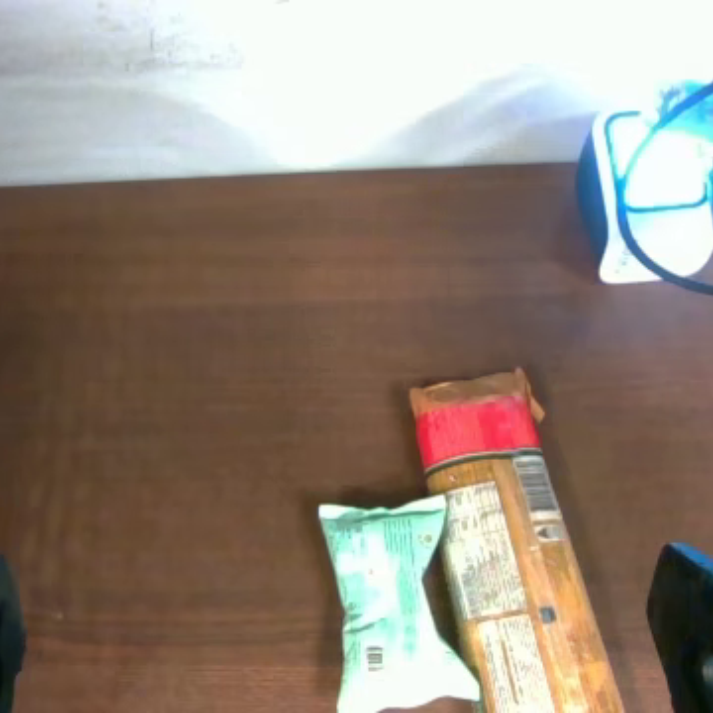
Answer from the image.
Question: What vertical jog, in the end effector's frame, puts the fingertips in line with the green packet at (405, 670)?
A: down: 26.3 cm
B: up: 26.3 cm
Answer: A

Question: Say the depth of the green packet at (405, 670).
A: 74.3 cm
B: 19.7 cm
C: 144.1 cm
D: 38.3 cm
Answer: D

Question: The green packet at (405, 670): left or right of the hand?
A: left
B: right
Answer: B

